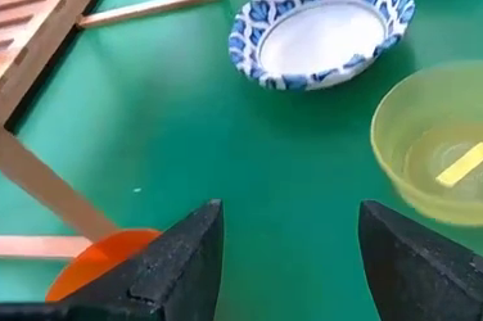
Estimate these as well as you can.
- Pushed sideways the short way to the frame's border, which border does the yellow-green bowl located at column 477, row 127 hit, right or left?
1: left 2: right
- 2
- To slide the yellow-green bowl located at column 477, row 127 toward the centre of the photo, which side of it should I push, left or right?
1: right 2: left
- 1
